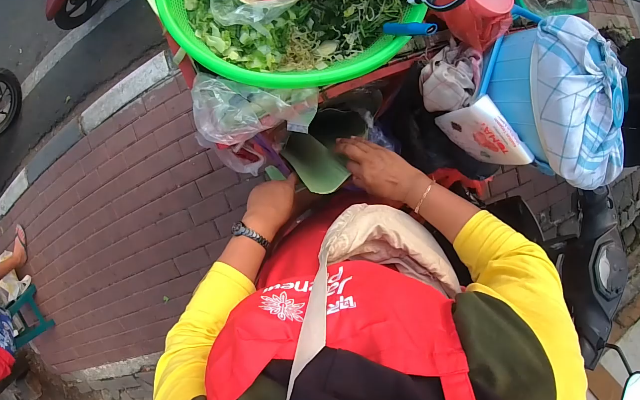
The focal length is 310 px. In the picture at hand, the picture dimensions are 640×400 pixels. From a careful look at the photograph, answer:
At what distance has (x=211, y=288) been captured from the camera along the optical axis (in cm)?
40.9

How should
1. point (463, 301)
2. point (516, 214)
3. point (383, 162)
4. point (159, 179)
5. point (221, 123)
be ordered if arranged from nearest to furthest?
point (463, 301), point (221, 123), point (383, 162), point (516, 214), point (159, 179)

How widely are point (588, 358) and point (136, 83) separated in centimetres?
186.1

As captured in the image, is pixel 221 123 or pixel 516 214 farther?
pixel 516 214

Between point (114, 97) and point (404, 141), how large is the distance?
4.418 feet

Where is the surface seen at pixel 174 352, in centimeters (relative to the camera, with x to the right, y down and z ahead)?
(-18.8, 19.0, 32.1)

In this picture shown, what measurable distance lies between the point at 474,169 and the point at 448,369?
2.005ft

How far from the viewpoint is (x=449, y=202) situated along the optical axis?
0.444 m

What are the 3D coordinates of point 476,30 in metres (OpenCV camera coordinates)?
(0.250, -0.282, 0.391)

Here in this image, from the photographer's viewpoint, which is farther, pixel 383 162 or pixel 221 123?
pixel 383 162

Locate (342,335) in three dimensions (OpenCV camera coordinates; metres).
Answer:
(0.020, 0.117, 0.245)

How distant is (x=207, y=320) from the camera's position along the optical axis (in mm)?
371

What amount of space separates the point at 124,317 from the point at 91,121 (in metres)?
1.111

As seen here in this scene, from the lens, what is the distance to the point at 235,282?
0.414 m

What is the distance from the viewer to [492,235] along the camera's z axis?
386 mm

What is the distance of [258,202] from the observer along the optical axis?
50.2 cm

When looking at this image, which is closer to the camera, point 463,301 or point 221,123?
point 463,301

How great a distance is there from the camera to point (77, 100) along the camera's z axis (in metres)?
1.340

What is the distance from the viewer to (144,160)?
1.264m

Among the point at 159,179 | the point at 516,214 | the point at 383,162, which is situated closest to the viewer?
the point at 383,162

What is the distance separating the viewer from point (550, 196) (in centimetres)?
138.4

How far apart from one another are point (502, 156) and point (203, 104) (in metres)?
0.450

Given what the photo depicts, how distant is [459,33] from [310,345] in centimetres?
50.6
